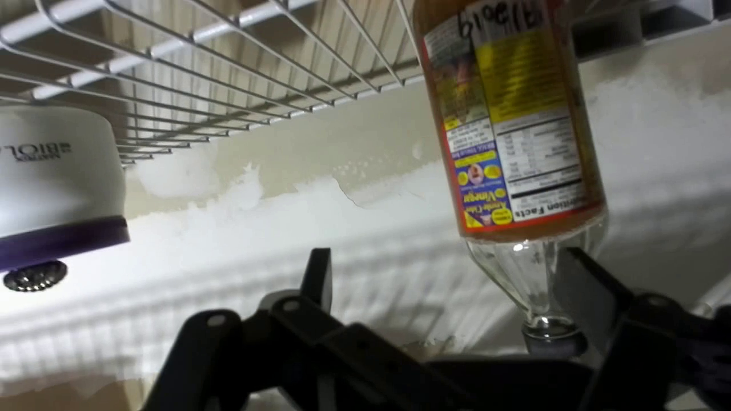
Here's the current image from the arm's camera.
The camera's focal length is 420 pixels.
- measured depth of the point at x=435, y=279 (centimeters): 47.1
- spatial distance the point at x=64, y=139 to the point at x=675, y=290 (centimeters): 52.9
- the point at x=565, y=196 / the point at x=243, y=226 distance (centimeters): 40.2
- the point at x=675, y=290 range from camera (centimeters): 41.7
